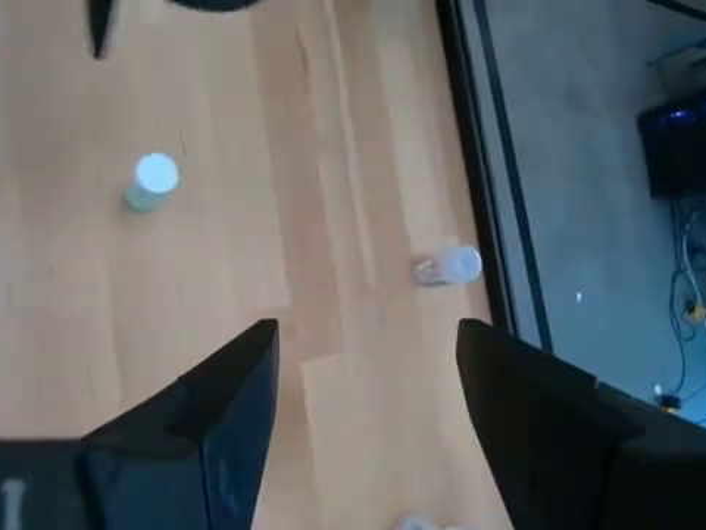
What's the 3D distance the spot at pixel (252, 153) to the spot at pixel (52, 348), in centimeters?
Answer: 21.4 centimeters
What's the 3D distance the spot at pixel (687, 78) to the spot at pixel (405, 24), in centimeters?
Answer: 305.5 centimeters
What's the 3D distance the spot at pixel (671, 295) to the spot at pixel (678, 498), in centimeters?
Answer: 313.5 centimeters
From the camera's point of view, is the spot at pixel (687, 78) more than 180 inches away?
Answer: no
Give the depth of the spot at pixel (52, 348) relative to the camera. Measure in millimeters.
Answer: 295 millimeters
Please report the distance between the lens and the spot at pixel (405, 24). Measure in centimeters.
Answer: 53.6 centimeters
